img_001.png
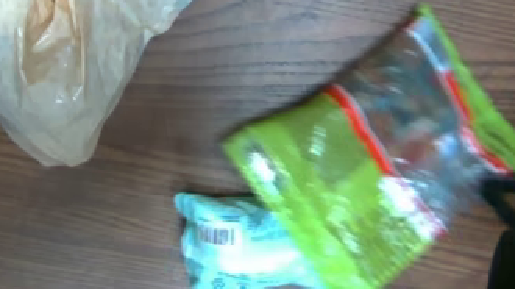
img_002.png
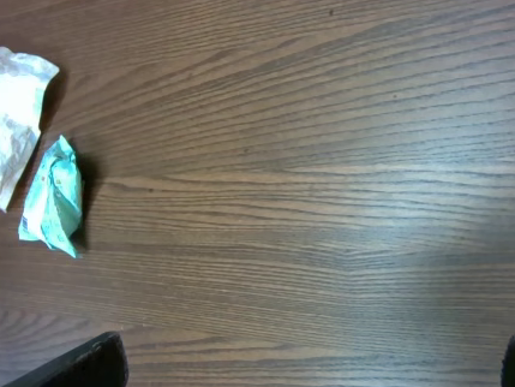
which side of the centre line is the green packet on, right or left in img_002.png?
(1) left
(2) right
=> (1)
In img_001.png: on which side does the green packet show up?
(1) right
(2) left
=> (1)
